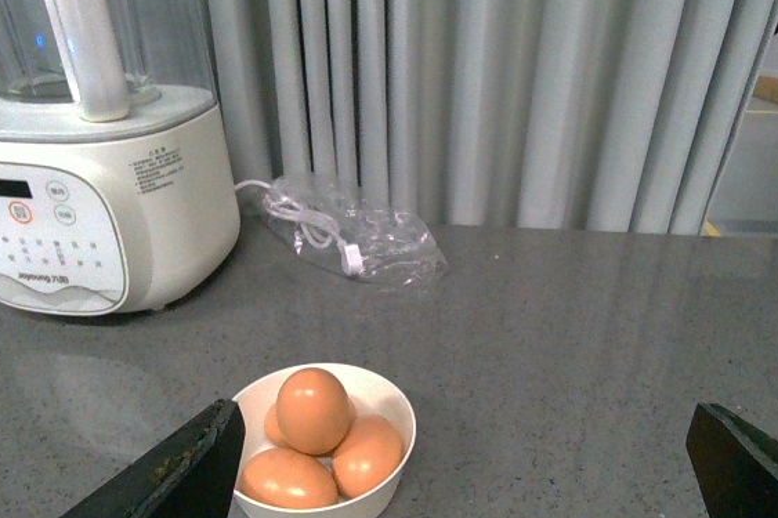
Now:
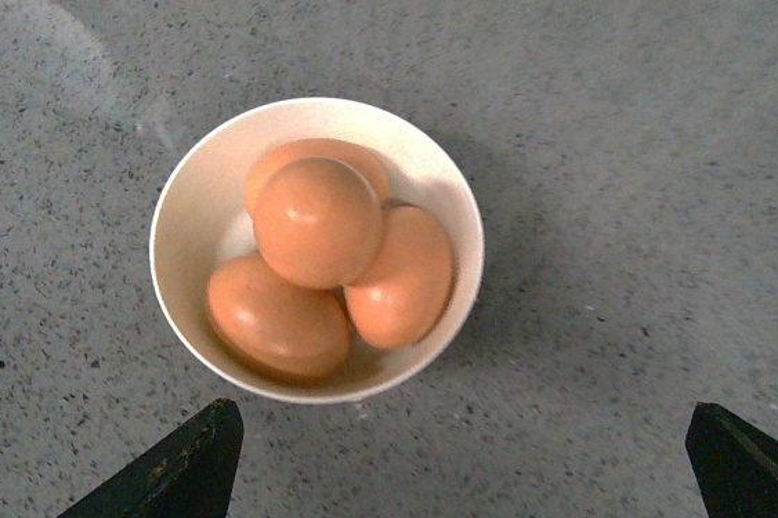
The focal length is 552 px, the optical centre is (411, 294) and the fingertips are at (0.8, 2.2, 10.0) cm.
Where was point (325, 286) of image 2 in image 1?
[318, 444]
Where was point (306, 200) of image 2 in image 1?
[306, 384]
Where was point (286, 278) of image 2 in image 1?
[294, 445]
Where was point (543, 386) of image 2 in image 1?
out of view
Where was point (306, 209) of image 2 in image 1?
[306, 387]
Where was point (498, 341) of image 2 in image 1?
[446, 501]
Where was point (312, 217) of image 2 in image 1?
[310, 391]
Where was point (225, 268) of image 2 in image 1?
[256, 454]
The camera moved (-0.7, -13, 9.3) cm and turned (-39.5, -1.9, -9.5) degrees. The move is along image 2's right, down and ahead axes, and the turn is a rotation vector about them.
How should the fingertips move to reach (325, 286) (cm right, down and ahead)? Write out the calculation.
Same point in image 1: (318, 444)
Lens distortion: small
Corrected for the turn = (318, 444) rotated by (39.5, 1.9, 9.5) degrees = (341, 29)
Disparity in y = 29 − 286 = -257 px
Pixels from centre = 29 − 294 = -265 px
Depth = (focal length × move down − pixels from centre × move ahead) ÷ disparity = (552 × (-13) − (-265) × 9.3) ÷ (-257) = (-7176 − (-2464.5)) ÷ (-257) = -4711.5 ÷ (-257) = 18.3 cm
Right of the camera = (x − centre x) × depth ÷ focal length = (325 − 411) × 18.3 ÷ 552 = -2.9 cm
Down from the camera = (y − centre y) × depth ÷ focal length = (286 − 294) × 18.3 ÷ 552 = -0.3 cm
Offset = (right, down, depth) − fingertips = (-2.9, -0.3, 18.3) − (0.8, 2.2, 10.0) = (-3.7, -2.5, 8.3) cm
Between the fingers? no
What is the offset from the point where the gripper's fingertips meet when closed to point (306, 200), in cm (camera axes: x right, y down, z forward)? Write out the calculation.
Same point in image 1: (306, 384)
Lens distortion: small
Corrected for the turn = (306, 384) rotated by (39.5, 1.9, 9.5) degrees = (331, -47)
Disparity in y = -47 − 200 = -247 px
Pixels from centre = -47 − 294 = -341 px
Depth = (focal length × move down − pixels from centre × move ahead) ÷ disparity = (552 × (-13) − (-341) × 9.3) ÷ (-247) = (-7176 − (-3171.3)) ÷ (-247) = -4004.7 ÷ (-247) = 16.2 cm
Right of the camera = (x − centre x) × depth ÷ focal length = (306 − 411) × 16.2 ÷ 552 = -3.1 cm
Down from the camera = (y − centre y) × depth ÷ focal length = (200 − 294) × 16.2 ÷ 552 = -2.8 cm
Offset = (right, down, depth) − fingertips = (-3.1, -2.8, 16.2) − (0.8, 2.2, 10.0) = (-3.9, -5.0, 6.2) cm
Between the fingers? no
